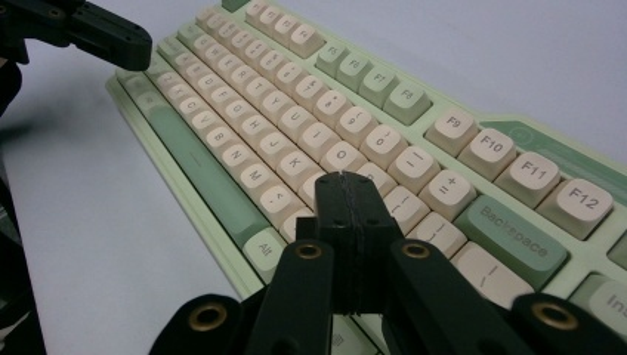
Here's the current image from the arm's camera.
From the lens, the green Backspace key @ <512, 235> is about 12.0 centimeters away.
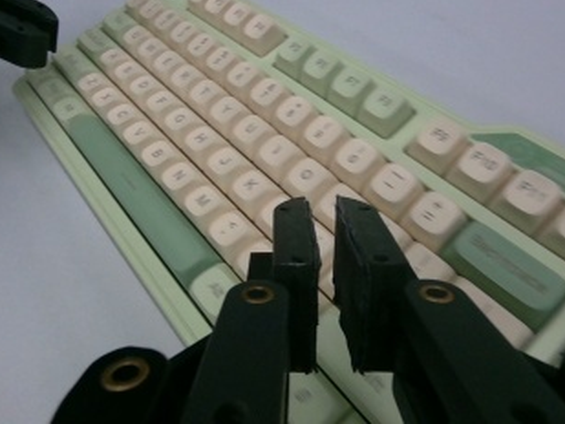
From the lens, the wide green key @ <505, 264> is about 12.7 centimeters away.
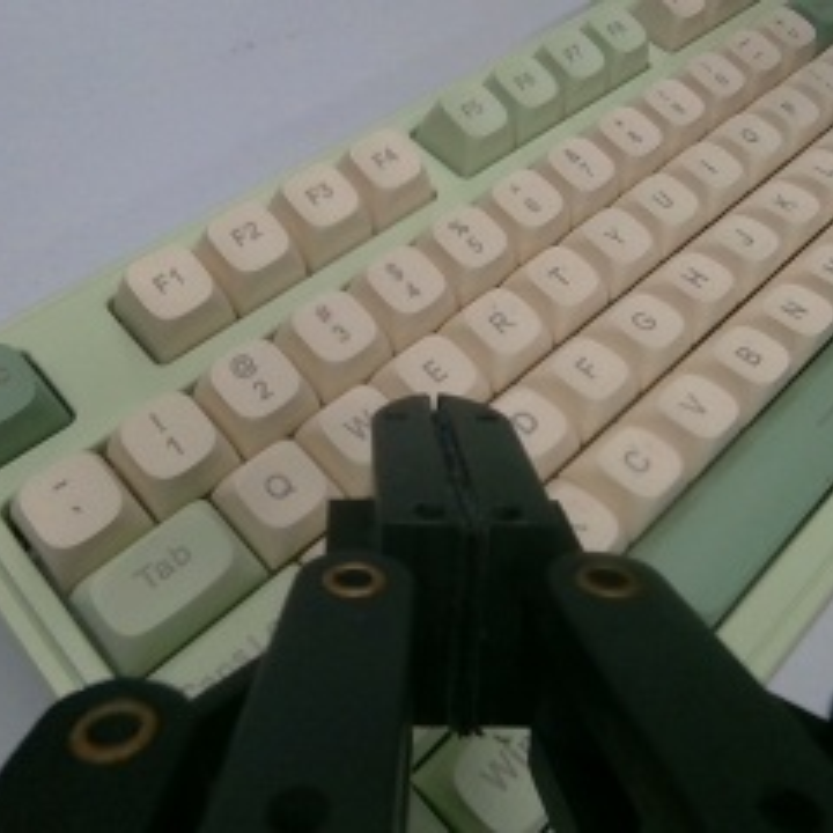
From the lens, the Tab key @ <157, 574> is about 12.0 centimeters away.
